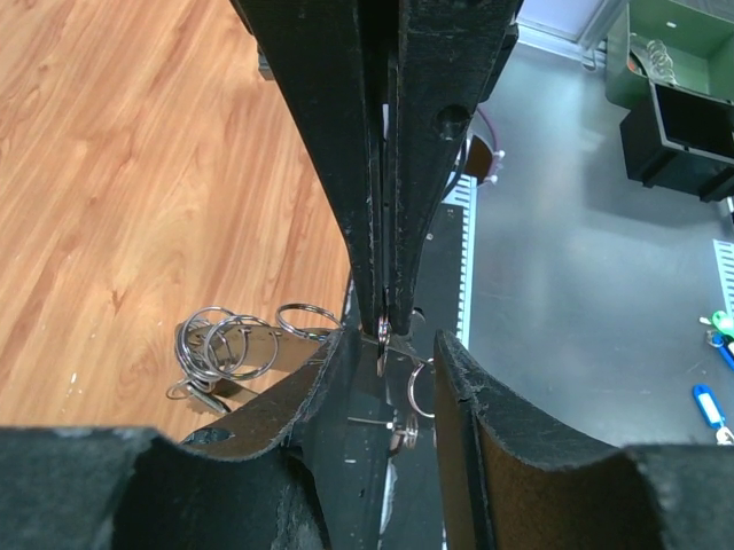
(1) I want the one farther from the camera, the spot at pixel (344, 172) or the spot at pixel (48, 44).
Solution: the spot at pixel (48, 44)
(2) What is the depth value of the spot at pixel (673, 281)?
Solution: 59.1 cm
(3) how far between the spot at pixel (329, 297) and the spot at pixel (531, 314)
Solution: 22.0 cm
